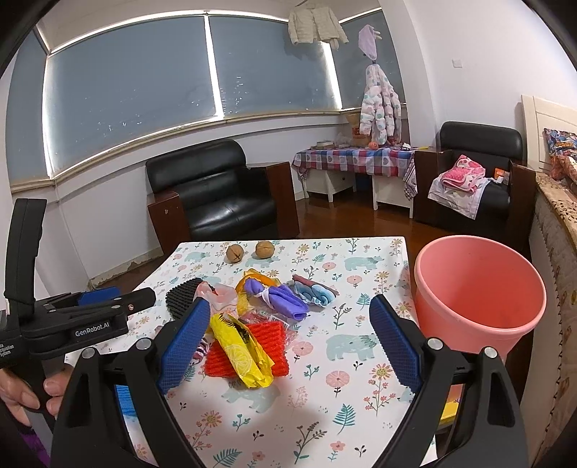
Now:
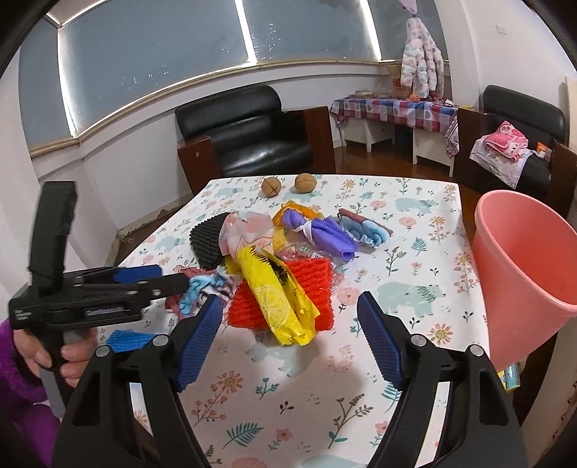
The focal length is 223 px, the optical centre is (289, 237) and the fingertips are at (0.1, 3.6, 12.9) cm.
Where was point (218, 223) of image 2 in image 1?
[191, 289]
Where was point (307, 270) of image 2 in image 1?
[264, 331]
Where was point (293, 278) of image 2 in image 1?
[253, 337]
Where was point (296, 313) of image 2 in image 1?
[257, 364]
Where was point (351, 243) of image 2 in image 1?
[302, 305]
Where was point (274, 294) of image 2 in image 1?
[239, 351]
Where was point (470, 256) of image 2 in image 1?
[410, 304]
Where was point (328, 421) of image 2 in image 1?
[292, 443]
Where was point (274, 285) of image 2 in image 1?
[239, 344]
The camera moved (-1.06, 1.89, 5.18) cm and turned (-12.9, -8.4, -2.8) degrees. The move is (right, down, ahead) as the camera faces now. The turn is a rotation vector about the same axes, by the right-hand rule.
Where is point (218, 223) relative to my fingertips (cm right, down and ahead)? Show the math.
Same point in image 1: (191, 289)
Lens distortion: too large to triangulate
Depth ≈ 30.3 cm
Right of the camera ≈ -10.0 cm
Down from the camera ≈ -2.0 cm
Offset = (right, down, depth) - fingertips = (-10.0, -2.0, 30.3) - (0.1, 3.6, 12.9) = (-10.1, -5.6, 17.4) cm
Between the fingers? no
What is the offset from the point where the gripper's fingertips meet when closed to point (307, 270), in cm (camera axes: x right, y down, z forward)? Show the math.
Same point in image 1: (264, 331)
Lens distortion: too large to triangulate
Depth ≈ 17.6 cm
Right of the camera = (x - centre x) * depth / focal length = (307 - 289) * 17.6 / 223 = 1.4 cm
Down from the camera = (y - centre y) * depth / focal length = (270 - 237) * 17.6 / 223 = 2.6 cm
Offset = (right, down, depth) - fingertips = (1.4, 2.6, 17.6) - (0.1, 3.6, 12.9) = (1.3, -1.0, 4.7) cm
Between the fingers? no
